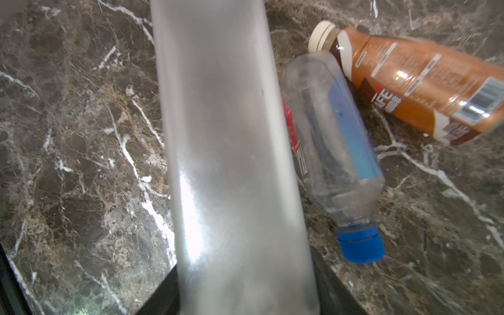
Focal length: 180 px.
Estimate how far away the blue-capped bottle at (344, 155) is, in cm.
13.4
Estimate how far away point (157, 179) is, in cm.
20.7
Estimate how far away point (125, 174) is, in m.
0.213
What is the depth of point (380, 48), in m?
0.151
